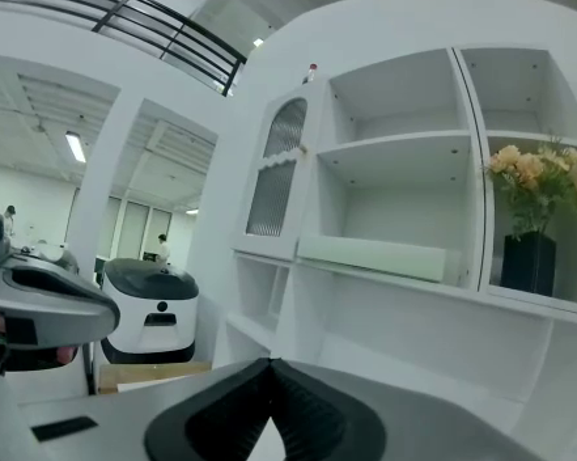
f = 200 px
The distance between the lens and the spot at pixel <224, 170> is 1.56 m.
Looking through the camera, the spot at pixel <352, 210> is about 0.71 m away.
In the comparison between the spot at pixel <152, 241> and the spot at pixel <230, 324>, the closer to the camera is the spot at pixel <230, 324>.
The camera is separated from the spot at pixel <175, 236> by 5.73 m.
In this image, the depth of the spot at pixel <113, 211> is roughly 5.11 m.
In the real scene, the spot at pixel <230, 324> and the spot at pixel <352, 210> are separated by 0.60 m, point to point.
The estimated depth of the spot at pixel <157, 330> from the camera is 0.78 m.
